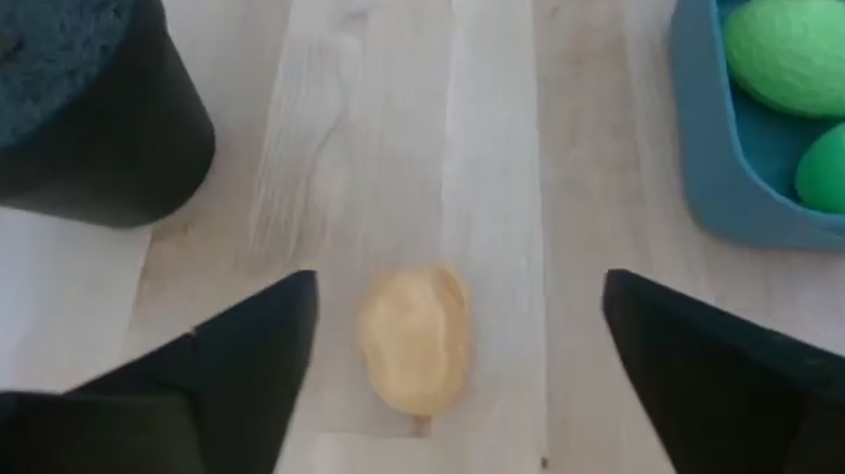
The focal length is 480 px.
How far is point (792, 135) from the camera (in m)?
0.222
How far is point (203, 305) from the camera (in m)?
0.219
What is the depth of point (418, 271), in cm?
18.6
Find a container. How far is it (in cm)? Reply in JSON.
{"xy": [725, 172], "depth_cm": 18.0}
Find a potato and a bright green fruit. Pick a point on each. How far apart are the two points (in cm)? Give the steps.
Potato: pixel (412, 313), depth ~ 17.7 cm
Bright green fruit: pixel (808, 43), depth ~ 19.4 cm
Gap in the image plane ~ 19.4 cm
Depth gap = 19.4 - 17.7 = 1.7 cm
Straight-line distance = sqrt(gap in the image plane**2 + depth gap**2) = sqrt(19.4**2 + 1.7**2) = 19.5 cm
